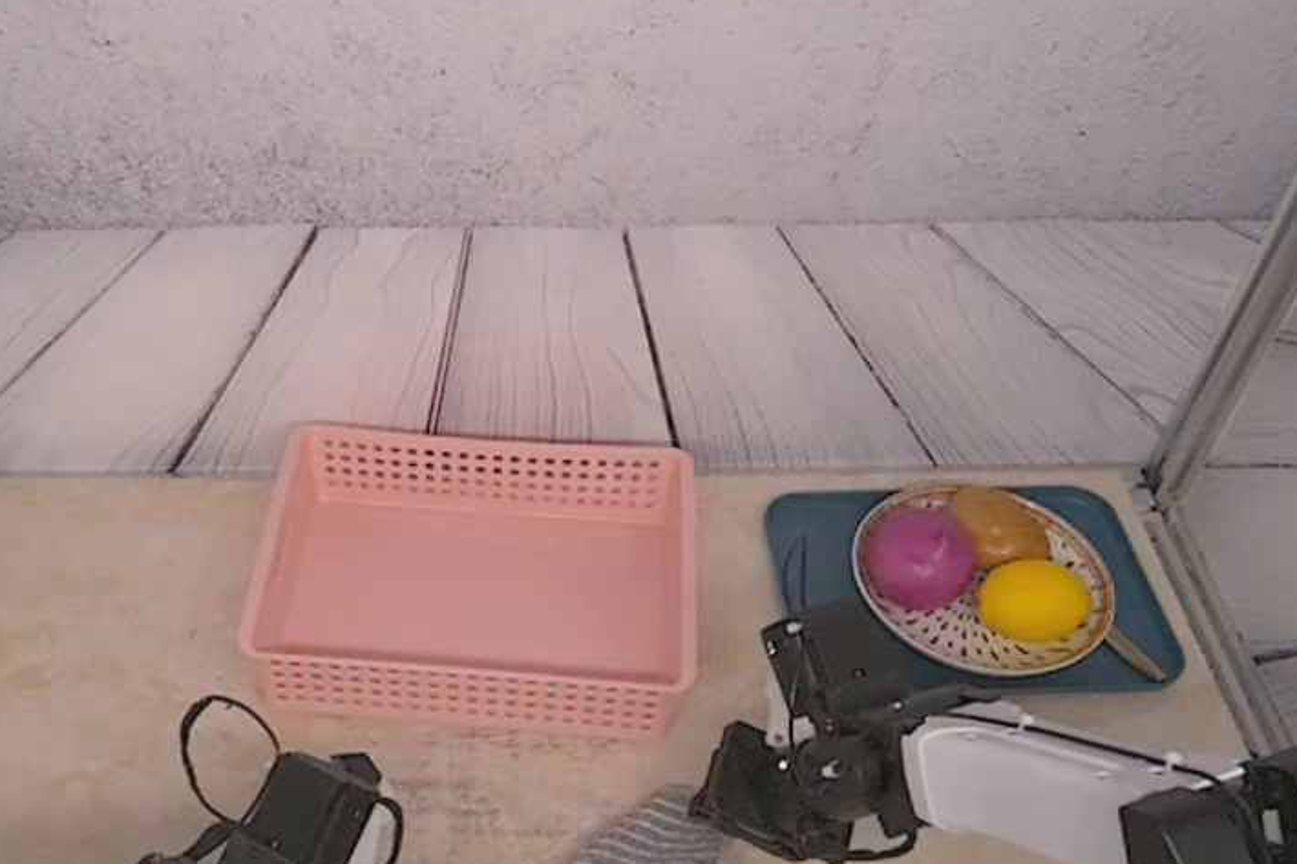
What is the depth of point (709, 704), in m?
1.083
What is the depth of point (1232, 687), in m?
1.112
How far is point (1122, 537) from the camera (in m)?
1.172
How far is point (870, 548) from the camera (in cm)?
112.7
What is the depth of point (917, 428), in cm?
124.2
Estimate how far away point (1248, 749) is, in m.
1.063
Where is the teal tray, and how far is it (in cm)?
(811, 536), 117.6 cm
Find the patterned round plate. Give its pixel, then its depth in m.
(980, 651), 1.095 m
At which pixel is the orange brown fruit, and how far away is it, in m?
(1000, 526), 1.115 m
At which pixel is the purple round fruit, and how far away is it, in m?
(914, 554), 1.089 m
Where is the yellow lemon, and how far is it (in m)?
(1025, 600), 1.093 m
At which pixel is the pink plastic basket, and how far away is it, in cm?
(545, 556), 118.0 cm
